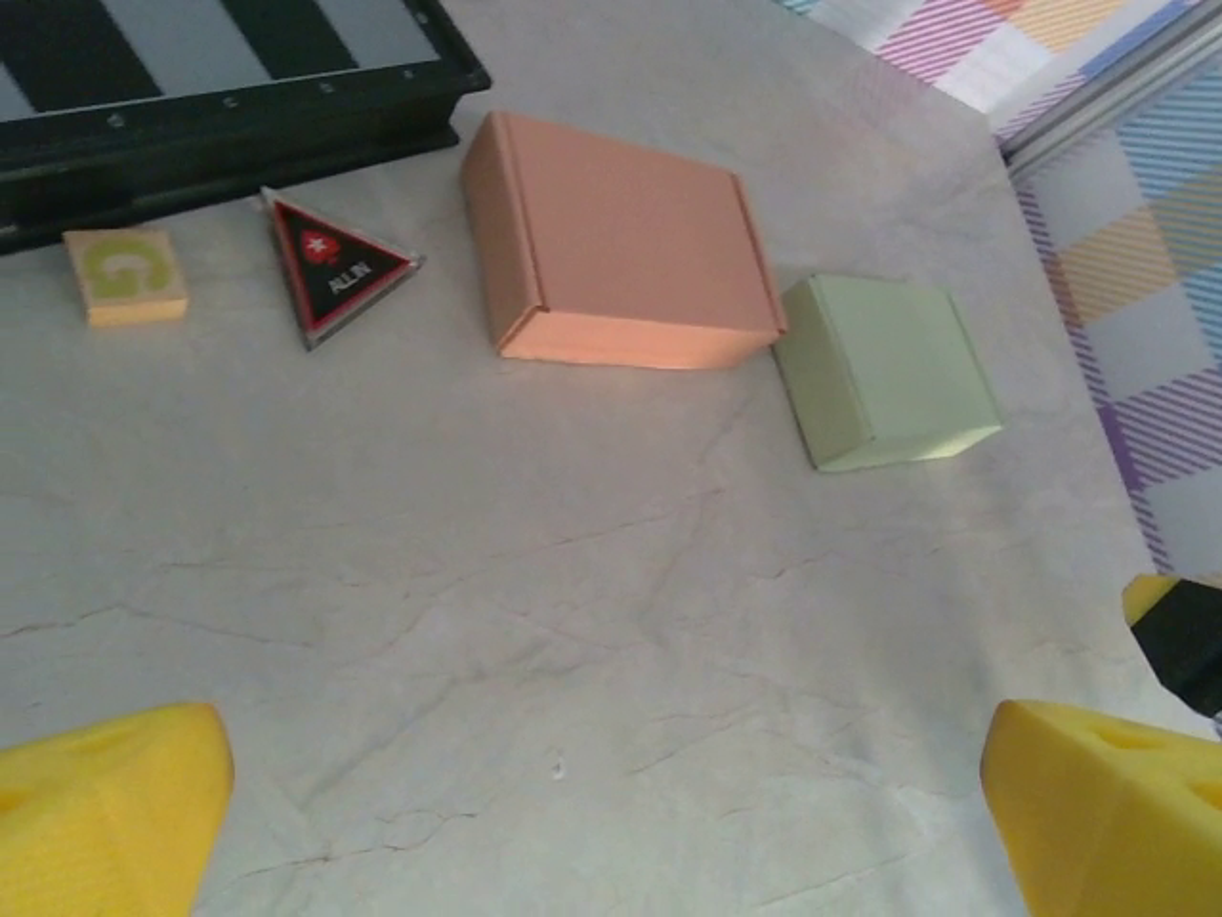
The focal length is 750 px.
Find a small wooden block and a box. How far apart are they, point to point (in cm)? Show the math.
Small wooden block: pixel (128, 276), depth ≈ 25.2 cm
Box: pixel (621, 256), depth ≈ 34.4 cm
Difference across the image ≈ 17.3 cm
Depth difference = 34.4 - 25.2 = 9.2 cm
Distance = √(difference across the image² + depth difference²) = √(17.3² + 9.2²) = 19.6 cm
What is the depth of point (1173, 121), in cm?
71.3
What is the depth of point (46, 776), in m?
0.07
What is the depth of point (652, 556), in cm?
34.9
